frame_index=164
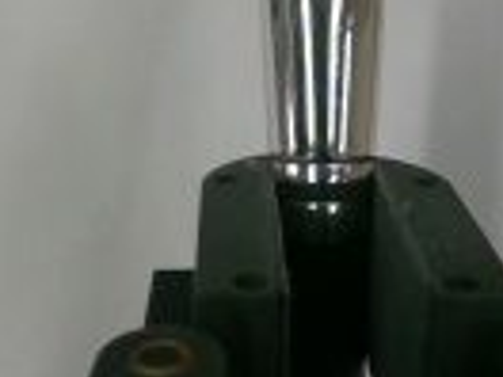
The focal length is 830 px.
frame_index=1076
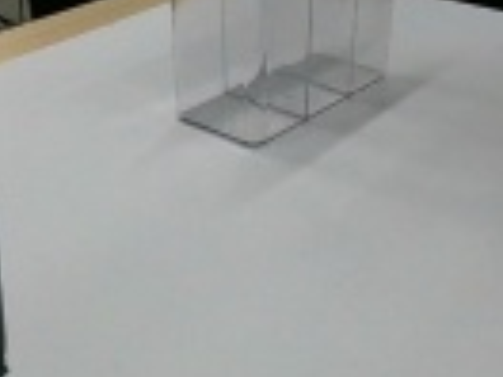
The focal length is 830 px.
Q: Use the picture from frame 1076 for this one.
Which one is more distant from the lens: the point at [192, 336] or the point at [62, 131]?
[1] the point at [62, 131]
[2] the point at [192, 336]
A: [1] the point at [62, 131]
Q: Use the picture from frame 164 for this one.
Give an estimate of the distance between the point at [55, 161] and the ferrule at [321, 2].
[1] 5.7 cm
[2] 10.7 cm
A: [2] 10.7 cm
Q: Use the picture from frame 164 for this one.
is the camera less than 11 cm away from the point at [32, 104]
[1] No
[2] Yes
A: [1] No
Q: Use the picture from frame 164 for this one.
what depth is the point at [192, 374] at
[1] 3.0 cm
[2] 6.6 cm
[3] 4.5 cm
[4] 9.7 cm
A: [2] 6.6 cm
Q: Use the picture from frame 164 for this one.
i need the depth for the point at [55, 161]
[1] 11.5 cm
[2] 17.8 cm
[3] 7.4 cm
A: [2] 17.8 cm
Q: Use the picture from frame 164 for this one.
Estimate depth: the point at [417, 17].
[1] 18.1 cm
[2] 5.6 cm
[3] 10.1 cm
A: [1] 18.1 cm
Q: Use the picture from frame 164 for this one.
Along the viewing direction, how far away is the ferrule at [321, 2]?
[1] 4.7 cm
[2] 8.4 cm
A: [2] 8.4 cm
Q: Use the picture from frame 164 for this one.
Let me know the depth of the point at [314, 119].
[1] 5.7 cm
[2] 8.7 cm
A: [2] 8.7 cm
